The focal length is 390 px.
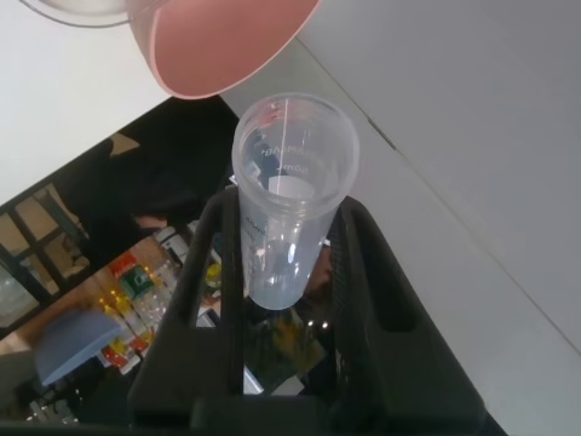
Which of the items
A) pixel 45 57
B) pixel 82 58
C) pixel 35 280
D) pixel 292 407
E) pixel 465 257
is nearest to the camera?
pixel 292 407

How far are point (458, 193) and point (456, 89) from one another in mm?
113

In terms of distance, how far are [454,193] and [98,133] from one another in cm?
35.1

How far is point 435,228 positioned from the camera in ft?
1.53

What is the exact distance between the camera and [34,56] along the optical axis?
9.35 inches

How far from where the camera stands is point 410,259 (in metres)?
0.55

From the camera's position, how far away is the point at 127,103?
349mm

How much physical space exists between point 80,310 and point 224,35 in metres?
0.83

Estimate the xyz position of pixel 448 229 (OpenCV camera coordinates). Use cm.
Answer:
(17.2, 1.3, 45.1)

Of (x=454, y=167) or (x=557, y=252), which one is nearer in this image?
(x=557, y=252)

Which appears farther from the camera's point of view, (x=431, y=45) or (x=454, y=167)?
(x=454, y=167)

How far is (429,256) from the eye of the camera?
20.18 inches

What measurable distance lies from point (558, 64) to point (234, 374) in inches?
11.27

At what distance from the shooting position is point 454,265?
1.573 feet

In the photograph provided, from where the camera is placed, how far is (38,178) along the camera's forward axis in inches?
13.33

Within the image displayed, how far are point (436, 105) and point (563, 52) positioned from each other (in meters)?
0.11

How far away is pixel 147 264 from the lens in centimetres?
94.3

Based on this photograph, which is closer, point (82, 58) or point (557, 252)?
point (82, 58)

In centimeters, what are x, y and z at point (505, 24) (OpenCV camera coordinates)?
(13.9, -12.6, 27.1)

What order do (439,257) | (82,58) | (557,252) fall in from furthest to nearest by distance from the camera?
(439,257) → (557,252) → (82,58)

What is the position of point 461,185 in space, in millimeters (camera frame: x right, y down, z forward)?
(163, -31, 393)

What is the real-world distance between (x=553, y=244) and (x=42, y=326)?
36.94 inches

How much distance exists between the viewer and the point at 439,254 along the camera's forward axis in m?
0.49
